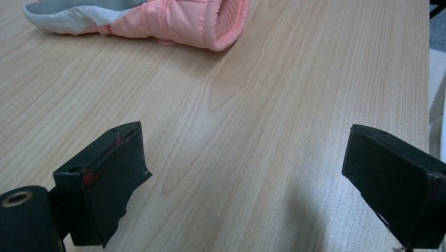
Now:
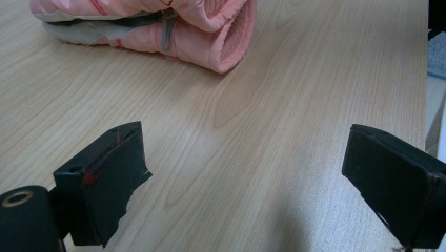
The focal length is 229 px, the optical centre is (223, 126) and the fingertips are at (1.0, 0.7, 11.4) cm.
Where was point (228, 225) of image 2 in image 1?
[228, 209]
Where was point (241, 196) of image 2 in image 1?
[240, 179]
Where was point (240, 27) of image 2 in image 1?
[233, 3]
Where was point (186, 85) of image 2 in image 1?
[179, 70]
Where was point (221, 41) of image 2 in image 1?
[214, 14]
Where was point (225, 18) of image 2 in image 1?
out of view
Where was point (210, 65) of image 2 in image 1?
[206, 43]
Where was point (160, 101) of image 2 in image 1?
[152, 87]
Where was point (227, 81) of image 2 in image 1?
[221, 63]
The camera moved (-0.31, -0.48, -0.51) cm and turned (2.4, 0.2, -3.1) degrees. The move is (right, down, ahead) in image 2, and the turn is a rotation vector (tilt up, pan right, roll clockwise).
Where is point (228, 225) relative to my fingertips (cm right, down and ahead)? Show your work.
Same point in image 1: (228, 209)
Lens distortion: small
Corrected for the turn = (228, 209) rotated by (-2.4, -0.2, 3.1) degrees = (222, 220)
Shift in x = 222 − 228 = -6 px, too small to triangulate
Depth ≈ 12.1 cm
Right of the camera = (x − centre x) × depth / focal length = (228 − 223) × 12.1 / 229 = 0.3 cm
Down from the camera = (y − centre y) × depth / focal length = (225 − 126) × 12.1 / 229 = 5.2 cm
Offset = (right, down, depth) − fingertips = (0.3, 5.2, 12.1) − (1.0, 0.7, 11.4) = (-0.7, 4.5, 0.7) cm
Between the fingers? no
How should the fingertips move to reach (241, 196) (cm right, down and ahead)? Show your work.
Same point in image 1: (240, 179)
Lens distortion: small
Corrected for the turn = (240, 179) rotated by (-2.4, -0.2, 3.1) degrees = (236, 190)
Shift in y = 190 − 196 = -6 px, too small to triangulate
Depth ≈ 12.9 cm
Right of the camera = (x − centre x) × depth / focal length = (241 − 223) × 12.9 / 229 = 1.0 cm
Down from the camera = (y − centre y) × depth / focal length = (196 − 126) × 12.9 / 229 = 3.9 cm
Offset = (right, down, depth) − fingertips = (1.0, 3.9, 12.9) − (1.0, 0.7, 11.4) = (0.0, 3.2, 1.5) cm
Between the fingers? no
